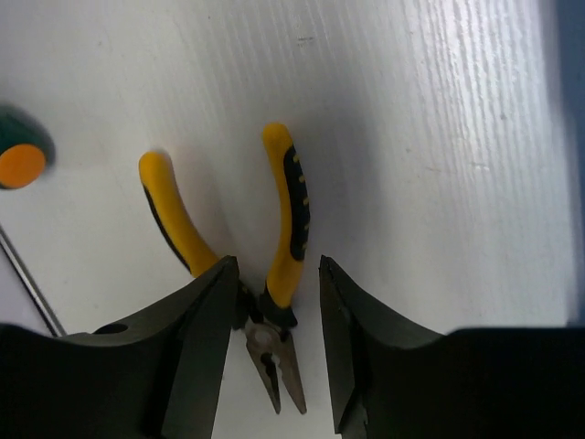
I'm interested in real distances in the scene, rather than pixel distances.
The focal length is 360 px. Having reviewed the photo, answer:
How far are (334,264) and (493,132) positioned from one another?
0.250 feet

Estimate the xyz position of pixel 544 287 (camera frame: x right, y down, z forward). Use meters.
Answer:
(0.106, 0.026, 0.149)

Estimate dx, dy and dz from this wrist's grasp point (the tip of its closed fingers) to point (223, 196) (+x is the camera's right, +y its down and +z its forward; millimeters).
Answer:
(-26, -30, 17)

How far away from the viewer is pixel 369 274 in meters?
0.17

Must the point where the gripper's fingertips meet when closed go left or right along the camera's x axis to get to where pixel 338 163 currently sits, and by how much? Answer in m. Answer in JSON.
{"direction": "right", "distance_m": 0.025}

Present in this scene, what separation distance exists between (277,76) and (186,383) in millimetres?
113

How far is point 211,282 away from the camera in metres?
0.11

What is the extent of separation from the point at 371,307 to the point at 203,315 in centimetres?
4.4

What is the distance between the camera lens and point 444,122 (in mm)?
133

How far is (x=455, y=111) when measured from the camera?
0.429 feet

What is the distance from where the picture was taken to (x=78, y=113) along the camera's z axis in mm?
167

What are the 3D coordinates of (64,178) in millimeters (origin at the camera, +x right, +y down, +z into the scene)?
(-119, -24, 184)

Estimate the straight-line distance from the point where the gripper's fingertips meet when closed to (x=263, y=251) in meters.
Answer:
0.03

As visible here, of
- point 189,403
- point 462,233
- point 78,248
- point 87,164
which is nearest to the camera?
point 189,403

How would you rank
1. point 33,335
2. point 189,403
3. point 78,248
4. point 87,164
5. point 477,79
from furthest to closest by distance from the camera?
point 78,248 → point 87,164 → point 477,79 → point 189,403 → point 33,335

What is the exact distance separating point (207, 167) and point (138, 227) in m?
0.05

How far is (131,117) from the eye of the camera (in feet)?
0.53

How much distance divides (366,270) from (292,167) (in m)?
0.06

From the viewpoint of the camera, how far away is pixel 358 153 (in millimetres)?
145

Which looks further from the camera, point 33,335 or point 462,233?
point 462,233

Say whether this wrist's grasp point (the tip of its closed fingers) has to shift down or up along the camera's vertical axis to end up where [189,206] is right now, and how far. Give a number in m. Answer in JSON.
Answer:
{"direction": "up", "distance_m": 0.026}

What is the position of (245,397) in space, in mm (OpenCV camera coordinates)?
(-29, 105, 218)

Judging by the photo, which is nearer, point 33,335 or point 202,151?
point 33,335

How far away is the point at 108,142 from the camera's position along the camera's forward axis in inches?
6.67

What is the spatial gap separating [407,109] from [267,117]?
5.5cm

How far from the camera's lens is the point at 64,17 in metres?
0.15

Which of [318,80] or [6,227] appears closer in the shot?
[318,80]
